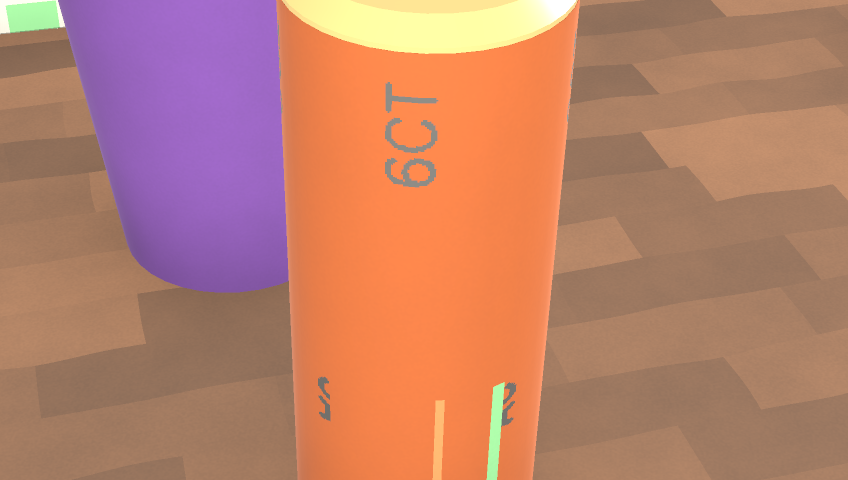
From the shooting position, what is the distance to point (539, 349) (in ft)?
0.92

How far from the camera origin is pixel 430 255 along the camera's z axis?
0.812 ft

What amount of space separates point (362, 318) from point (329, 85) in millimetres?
48

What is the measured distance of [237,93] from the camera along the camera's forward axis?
333 millimetres

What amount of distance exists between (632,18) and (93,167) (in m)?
0.20

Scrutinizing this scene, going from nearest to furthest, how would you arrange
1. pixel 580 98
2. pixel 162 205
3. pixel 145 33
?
pixel 145 33, pixel 162 205, pixel 580 98

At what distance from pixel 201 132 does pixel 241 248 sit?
0.131ft

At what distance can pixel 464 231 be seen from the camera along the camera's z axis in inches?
9.66

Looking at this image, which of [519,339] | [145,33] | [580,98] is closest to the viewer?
[519,339]

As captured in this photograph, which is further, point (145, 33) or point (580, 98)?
point (580, 98)

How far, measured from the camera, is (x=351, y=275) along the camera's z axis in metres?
0.25

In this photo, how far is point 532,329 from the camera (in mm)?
273

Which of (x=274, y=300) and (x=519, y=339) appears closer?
(x=519, y=339)

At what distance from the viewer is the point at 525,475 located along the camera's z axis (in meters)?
0.30

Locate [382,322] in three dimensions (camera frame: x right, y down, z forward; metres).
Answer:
(-0.008, 0.015, 0.258)

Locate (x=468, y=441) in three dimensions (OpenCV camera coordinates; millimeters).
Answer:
(9, 40, 278)

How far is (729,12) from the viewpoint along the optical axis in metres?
0.52

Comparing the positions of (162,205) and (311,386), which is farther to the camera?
(162,205)

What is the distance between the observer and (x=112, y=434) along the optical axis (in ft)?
1.10

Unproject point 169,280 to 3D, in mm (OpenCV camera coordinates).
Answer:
(-69, 11, 380)

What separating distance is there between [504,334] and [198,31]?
10.8 cm

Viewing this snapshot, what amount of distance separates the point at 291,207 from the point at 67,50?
0.25 meters

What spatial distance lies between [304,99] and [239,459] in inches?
4.67
